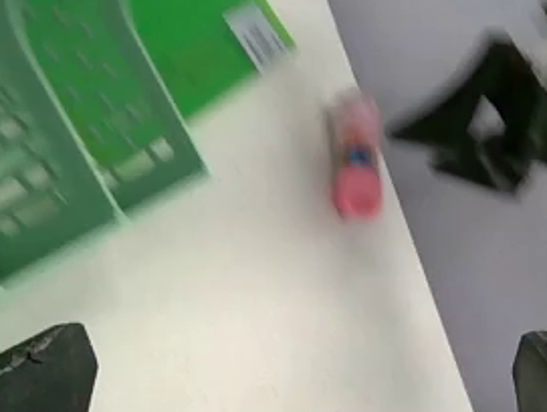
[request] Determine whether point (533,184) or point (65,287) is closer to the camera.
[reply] Point (65,287)
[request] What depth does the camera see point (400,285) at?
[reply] About 78.1 centimeters
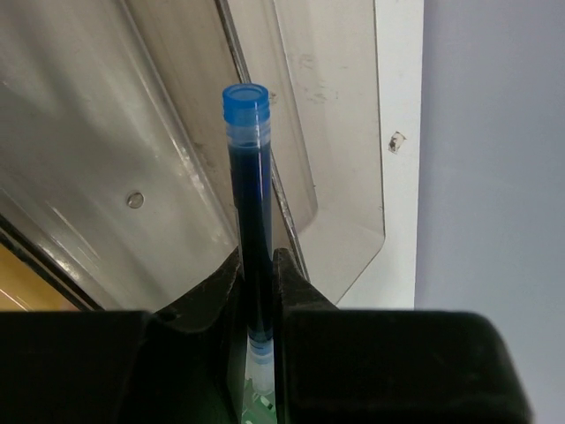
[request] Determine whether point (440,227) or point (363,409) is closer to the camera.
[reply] Point (363,409)
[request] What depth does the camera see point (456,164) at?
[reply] About 39.1 centimeters
